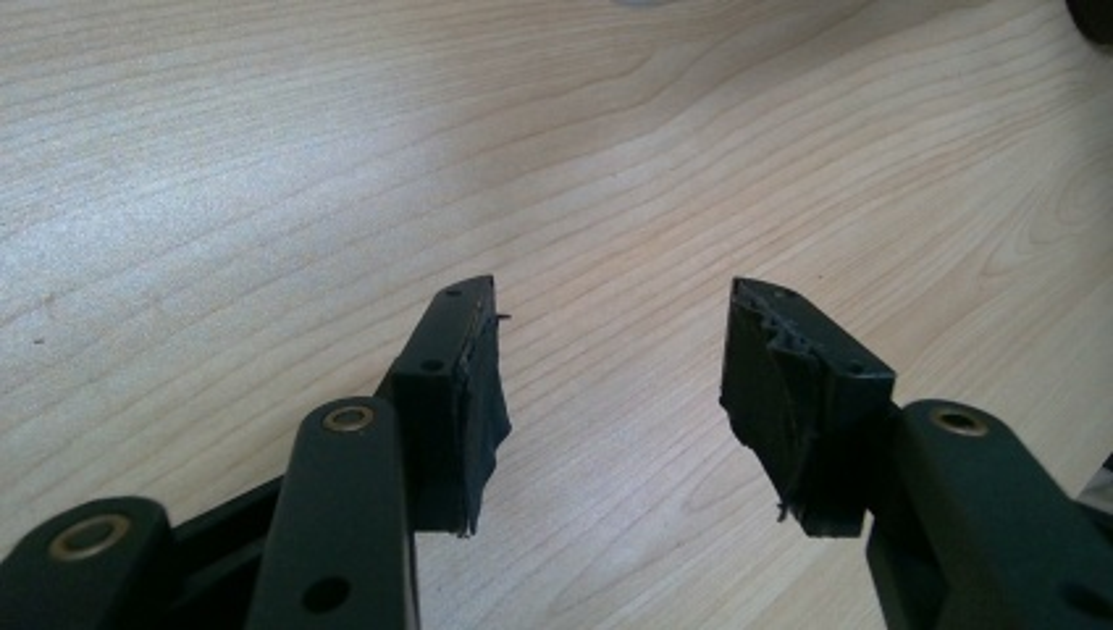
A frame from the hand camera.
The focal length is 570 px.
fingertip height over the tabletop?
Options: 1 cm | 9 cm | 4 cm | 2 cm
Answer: 4 cm
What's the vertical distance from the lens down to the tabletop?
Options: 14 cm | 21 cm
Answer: 14 cm
